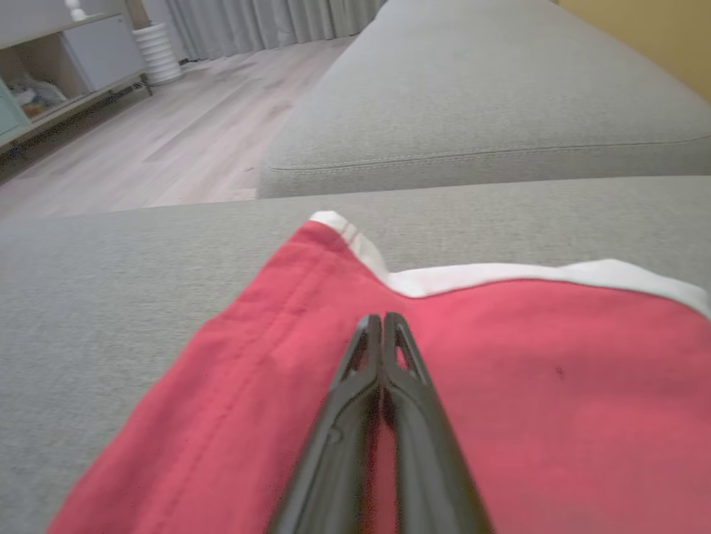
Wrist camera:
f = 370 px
**Estimate how far from the lens pixel [424, 292] is. A rough figure will do.**
approximately 140mm

**Is the distance from the camera to pixel [328, 202] smaller than the distance from the camera to pixel [275, 167]? Reply YES or NO.**
YES

**Check which of pixel [635, 498] and pixel [120, 129] is farther from the camera.**
pixel [120, 129]

**Guess how far pixel [628, 166] is from the lens. A rough figure will do.**
approximately 358mm

